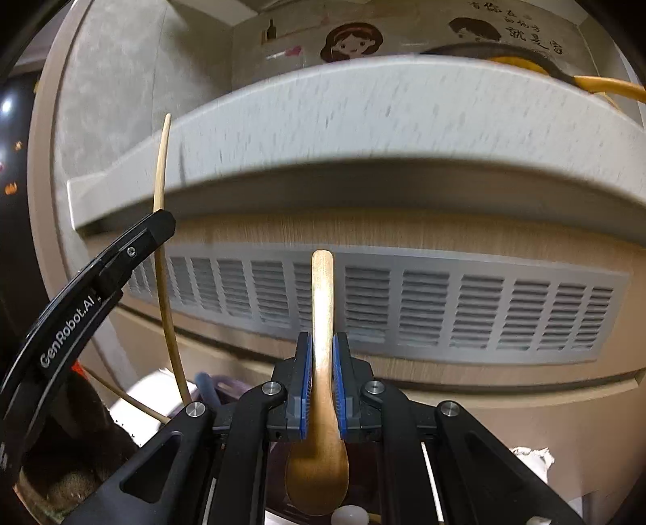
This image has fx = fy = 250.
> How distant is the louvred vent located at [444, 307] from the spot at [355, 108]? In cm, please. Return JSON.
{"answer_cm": 12.9}
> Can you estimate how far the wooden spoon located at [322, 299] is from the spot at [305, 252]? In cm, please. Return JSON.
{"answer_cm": 5.2}
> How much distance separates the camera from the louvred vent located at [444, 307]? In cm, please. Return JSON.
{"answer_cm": 14.6}
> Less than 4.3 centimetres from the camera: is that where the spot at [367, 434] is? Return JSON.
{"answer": false}
